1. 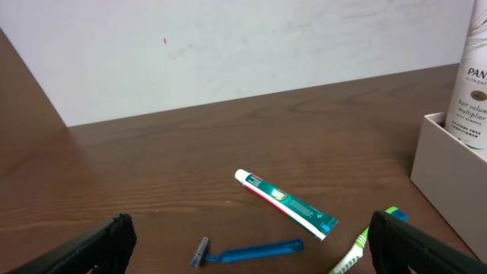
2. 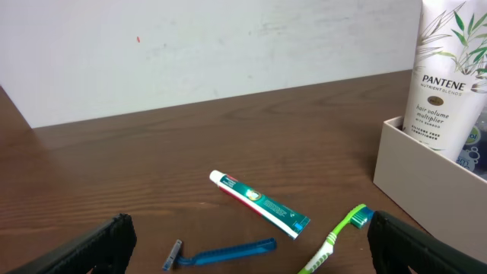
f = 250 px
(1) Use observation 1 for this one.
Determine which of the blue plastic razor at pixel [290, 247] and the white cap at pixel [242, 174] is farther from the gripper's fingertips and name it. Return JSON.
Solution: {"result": "white cap"}
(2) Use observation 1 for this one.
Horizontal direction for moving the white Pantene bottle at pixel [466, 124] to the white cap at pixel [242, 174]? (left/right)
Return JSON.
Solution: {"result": "left"}
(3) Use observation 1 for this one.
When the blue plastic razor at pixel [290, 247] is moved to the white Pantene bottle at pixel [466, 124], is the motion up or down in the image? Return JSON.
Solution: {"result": "up"}
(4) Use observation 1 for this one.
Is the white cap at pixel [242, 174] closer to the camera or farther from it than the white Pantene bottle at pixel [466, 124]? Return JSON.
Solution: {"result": "farther"}
